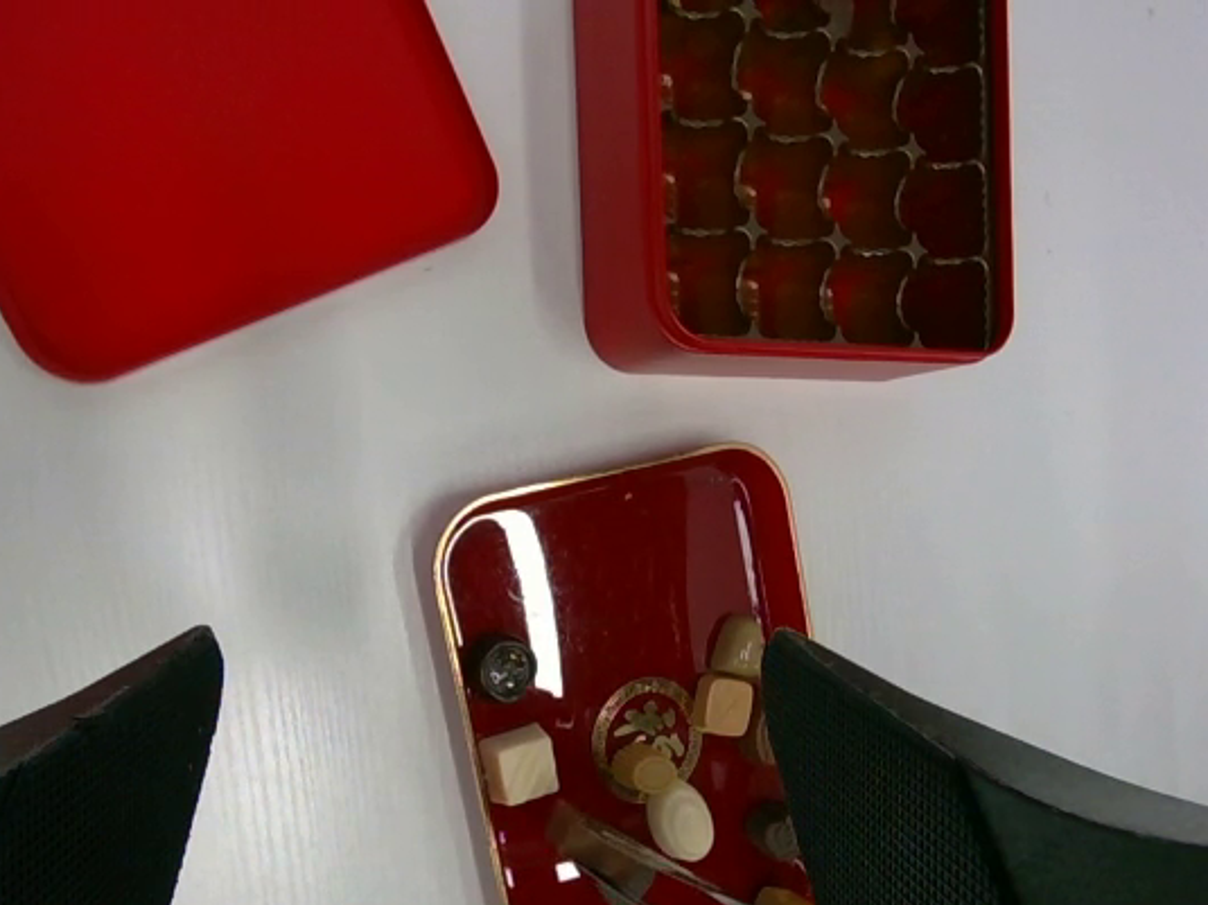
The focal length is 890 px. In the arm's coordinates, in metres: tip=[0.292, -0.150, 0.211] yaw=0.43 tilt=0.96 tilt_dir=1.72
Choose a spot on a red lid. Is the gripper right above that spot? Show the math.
Red lid: at (159, 170)
Where the gripper would land: (302, 610)
Offset right in the image ≈ -0.052 m
Offset up in the image ≈ 0.155 m
Image right, in the arm's axes = (cos(yaw), sin(yaw)) = (cos(0.43), sin(0.43)) = (0.909, 0.417)
Image up, in the arm's axes = (-sin(yaw), cos(yaw)) = (-0.417, 0.909)
Move = offset right · image right + offset up · image up = -0.052 · (0.909, 0.417) + 0.155 · (-0.417, 0.909) = (-0.112, 0.119) m
Target = tip + move = (0.292, -0.150) + (-0.112, 0.119) = (0.180, -0.031) m
Distance to move = √((-0.112)² + 0.119²) = 0.163 m
Lined up (within 0.02 m)? 0.163 ≥ 0.02, so no
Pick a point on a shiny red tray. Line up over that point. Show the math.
Shiny red tray: at (615, 569)
Where the gripper would land: (302, 610)
Offset right in the image ≈ 0.131 m
Offset up in the image ≈ 0.016 m
Image right, in the arm's axes = (cos(yaw), sin(yaw)) = (cos(0.43), sin(0.43)) = (0.909, 0.417)
Image up, in the arm's axes = (-sin(yaw), cos(yaw)) = (-0.417, 0.909)
Move = offset right · image right + offset up · image up = 0.131 · (0.909, 0.417) + 0.016 · (-0.417, 0.909) = (0.112, 0.069) m
Target = tip + move = (0.292, -0.150) + (0.112, 0.069) = (0.404, -0.081) m
Distance to move = √(0.112² + 0.069²) = 0.132 m
Lined up before moving (within 0.02 m)? 0.132 ≥ 0.02, so no
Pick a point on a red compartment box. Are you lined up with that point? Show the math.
Red compartment box: at (816, 253)
Where the gripper would land: (302, 610)
Offset right in the image ≈ 0.201 m
Offset up in the image ≈ 0.146 m
Image right, in the arm's axes = (cos(yaw), sin(yaw)) = (cos(0.43), sin(0.43)) = (0.909, 0.417)
Image up, in the arm's axes = (-sin(yaw), cos(yaw)) = (-0.417, 0.909)
Move = offset right · image right + offset up · image up = 0.201 · (0.909, 0.417) + 0.146 · (-0.417, 0.909) = (0.122, 0.217) m
Target = tip + move = (0.292, -0.150) + (0.122, 0.217) = (0.414, 0.067) m
Distance to move = √(0.122² + 0.217²) = 0.249 m
Lined up (within 0.02 m)? 0.249 ≥ 0.02, so no
